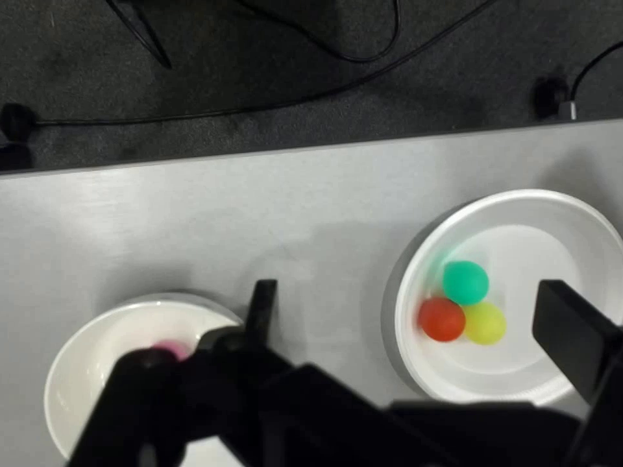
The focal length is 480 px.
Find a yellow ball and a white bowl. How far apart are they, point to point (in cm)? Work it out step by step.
Yellow ball: pixel (484, 331), depth ≈ 42.8 cm
White bowl: pixel (158, 316), depth ≈ 40.9 cm
Offset across the image ≈ 28.7 cm
Depth offset = 42.8 - 40.9 = 1.9 cm
Straight-line distance = √(offset across the image² + depth offset²) = √(28.7² + 1.9²) = 28.8 cm
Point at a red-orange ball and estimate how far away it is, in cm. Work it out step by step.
Pixel: (441, 318)
Edges: (419, 313), (465, 325)
Size in pixels = √((465 - 419)² + (325 - 313)²) = 48 px
Actual size ≈ 4.0 cm
Distance = focal length × actual size / size in pixels = 480 × 4.0 / 48 = 40.0 cm
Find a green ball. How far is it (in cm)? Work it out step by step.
Pixel: (464, 276)
Edges: (465, 261), (465, 305)
Size in pixels = 305 - 261 = 44 px
Actual size ≈ 3.9 cm
Distance = focal length × actual size / size in pixels = 480 × 3.9 / 44 = 42.5 cm
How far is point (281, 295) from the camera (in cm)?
43.8
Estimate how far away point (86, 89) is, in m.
1.038
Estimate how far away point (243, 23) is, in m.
1.037
